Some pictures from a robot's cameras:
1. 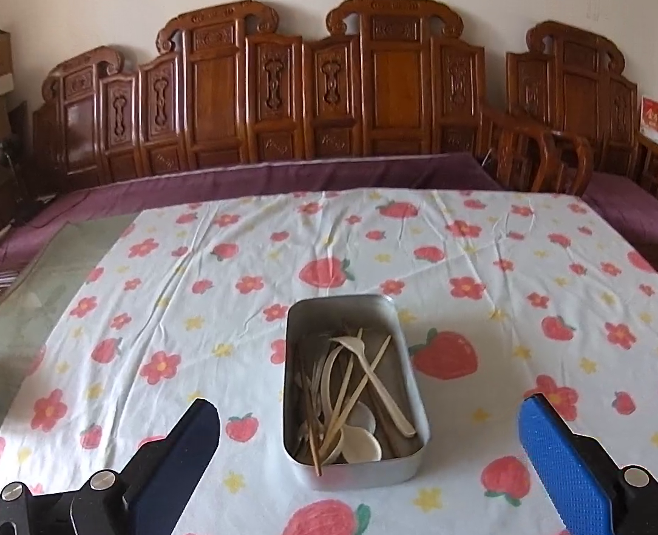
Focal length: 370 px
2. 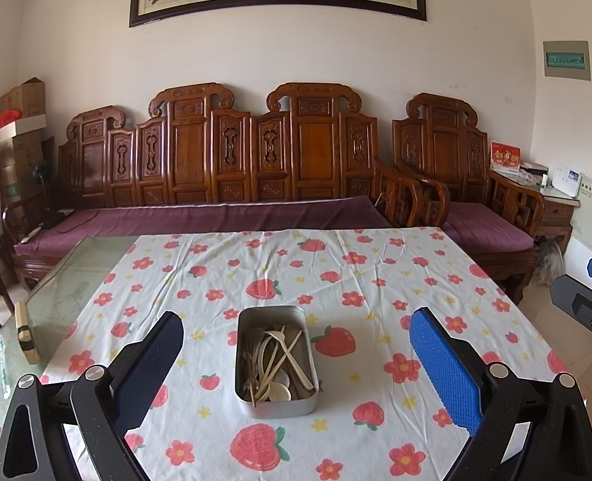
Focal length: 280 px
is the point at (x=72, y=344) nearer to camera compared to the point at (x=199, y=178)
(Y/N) Y
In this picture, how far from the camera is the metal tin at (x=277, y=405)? 34.4 centimetres
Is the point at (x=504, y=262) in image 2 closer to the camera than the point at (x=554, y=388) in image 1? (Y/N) N
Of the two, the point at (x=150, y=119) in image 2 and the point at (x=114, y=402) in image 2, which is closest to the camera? the point at (x=114, y=402) in image 2
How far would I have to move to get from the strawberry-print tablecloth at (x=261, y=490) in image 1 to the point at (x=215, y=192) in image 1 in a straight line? 103.1 centimetres
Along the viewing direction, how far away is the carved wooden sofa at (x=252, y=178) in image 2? 149.0 centimetres
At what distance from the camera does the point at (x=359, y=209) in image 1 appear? 73.1 centimetres
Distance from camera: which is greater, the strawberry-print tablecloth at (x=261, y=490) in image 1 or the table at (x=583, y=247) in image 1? the table
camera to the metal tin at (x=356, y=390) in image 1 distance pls 35.3 centimetres
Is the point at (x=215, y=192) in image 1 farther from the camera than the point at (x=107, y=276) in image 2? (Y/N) Y
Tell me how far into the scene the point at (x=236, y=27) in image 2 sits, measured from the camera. 122.1 centimetres
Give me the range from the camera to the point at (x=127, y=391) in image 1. 38.9 centimetres
